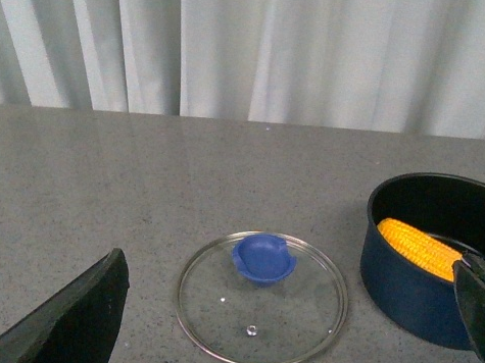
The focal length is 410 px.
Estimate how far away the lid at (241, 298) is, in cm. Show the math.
Real size ≈ 16.5 cm
Edge pixels: (176, 292), (346, 309)
Size in pixels = √((346 − 176)² + (309 − 292)²) = 171 px
Distance = focal length × real size / size in pixels = 410 × 16.5 / 171 = 39.6 cm
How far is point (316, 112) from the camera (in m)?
0.75
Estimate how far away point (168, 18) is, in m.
0.68
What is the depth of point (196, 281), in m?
0.41
